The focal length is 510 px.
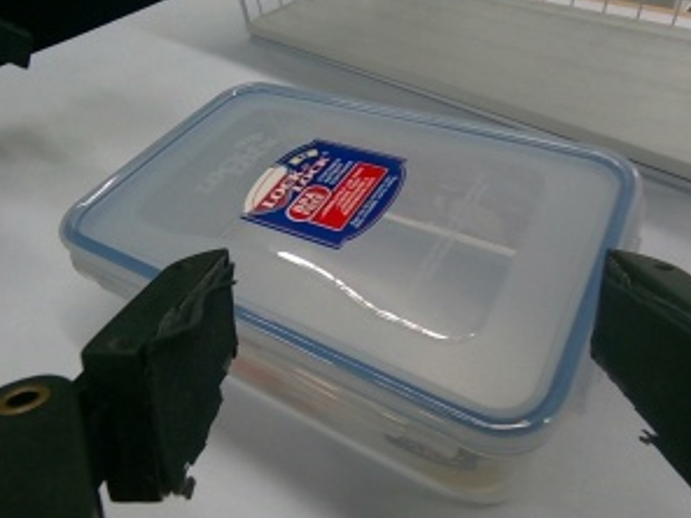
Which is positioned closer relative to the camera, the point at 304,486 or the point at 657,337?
the point at 657,337

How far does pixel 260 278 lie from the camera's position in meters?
0.17

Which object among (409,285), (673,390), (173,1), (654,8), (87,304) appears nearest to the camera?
(673,390)

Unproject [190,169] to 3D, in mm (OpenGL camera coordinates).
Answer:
(-65, 38, -216)

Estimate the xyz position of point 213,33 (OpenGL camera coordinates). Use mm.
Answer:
(-123, 211, -476)

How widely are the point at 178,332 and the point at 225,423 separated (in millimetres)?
155

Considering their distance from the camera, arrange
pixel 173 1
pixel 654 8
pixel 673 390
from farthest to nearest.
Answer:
pixel 173 1
pixel 654 8
pixel 673 390

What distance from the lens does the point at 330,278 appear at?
17.0 cm

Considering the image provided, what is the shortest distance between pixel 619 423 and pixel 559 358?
7.4cm

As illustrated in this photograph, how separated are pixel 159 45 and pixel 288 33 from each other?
0.13 meters

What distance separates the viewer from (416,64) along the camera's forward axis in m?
0.37

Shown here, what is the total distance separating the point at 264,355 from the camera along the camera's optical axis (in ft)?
0.55

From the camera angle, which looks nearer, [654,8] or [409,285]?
[409,285]

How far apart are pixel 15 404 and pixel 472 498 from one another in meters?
0.16

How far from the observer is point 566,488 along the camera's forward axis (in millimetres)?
178

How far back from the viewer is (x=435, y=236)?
177mm

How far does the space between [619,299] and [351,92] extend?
0.32 m

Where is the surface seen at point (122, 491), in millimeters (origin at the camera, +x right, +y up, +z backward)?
(-31, -32, -72)

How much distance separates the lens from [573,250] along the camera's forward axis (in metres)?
0.17

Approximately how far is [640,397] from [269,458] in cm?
15.4

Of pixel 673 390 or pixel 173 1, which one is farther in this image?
pixel 173 1

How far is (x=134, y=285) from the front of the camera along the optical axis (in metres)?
0.19

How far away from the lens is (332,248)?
178 mm
